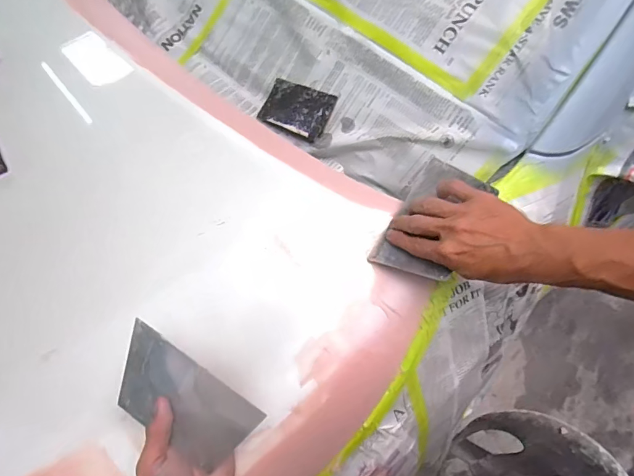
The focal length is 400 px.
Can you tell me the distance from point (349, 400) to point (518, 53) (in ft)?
1.50

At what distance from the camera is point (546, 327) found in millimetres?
1655

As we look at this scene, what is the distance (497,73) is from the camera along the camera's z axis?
497 millimetres

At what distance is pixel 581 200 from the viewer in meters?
0.56

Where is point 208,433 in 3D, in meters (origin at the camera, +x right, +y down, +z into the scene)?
(-0.101, 0.182, 0.373)

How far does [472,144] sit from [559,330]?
4.788 feet

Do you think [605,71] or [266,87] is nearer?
[605,71]

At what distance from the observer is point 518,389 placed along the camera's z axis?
5.319 ft

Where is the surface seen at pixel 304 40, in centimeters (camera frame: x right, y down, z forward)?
(-1.9, -29.8, 60.4)

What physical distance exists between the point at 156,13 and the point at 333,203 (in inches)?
20.21

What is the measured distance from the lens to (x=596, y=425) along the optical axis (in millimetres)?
1511

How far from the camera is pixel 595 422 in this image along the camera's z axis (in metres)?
1.52

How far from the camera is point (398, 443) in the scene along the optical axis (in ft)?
1.67

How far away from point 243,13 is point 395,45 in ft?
0.90

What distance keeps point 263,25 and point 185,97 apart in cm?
17.9

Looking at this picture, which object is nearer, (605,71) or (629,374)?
(605,71)

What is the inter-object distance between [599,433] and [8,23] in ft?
6.92

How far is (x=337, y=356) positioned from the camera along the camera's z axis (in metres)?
0.45

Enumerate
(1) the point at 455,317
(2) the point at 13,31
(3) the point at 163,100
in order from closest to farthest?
1. (1) the point at 455,317
2. (3) the point at 163,100
3. (2) the point at 13,31

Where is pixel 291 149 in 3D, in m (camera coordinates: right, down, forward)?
(-0.035, -0.121, 0.549)

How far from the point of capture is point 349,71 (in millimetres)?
579

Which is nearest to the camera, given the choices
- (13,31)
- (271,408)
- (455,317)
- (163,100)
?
(271,408)

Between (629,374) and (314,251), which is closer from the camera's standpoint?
(314,251)
